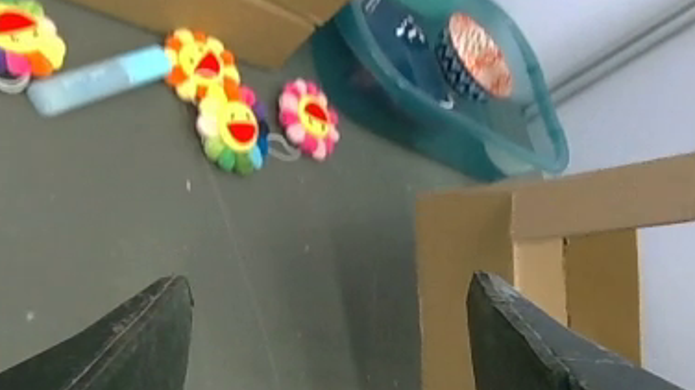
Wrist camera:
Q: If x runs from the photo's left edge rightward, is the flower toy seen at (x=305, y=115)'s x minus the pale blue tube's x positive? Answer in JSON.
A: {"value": "yes"}
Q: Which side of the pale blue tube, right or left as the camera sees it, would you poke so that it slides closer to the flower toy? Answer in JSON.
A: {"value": "left"}
